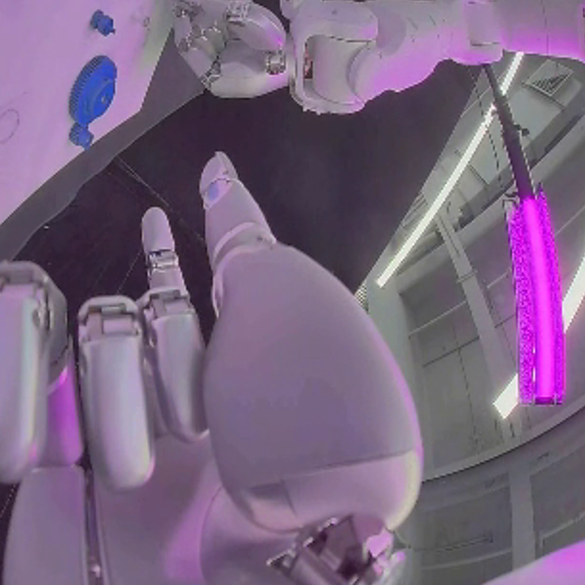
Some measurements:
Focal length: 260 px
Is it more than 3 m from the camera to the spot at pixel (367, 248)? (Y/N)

N

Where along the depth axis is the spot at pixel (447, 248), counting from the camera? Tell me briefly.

2.52 m, roughly.

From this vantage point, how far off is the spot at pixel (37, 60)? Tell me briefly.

Depth: 0.09 m.

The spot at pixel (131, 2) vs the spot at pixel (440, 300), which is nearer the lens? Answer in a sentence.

The spot at pixel (131, 2) is closest.

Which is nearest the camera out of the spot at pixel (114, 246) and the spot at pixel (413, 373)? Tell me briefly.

The spot at pixel (114, 246), I think.

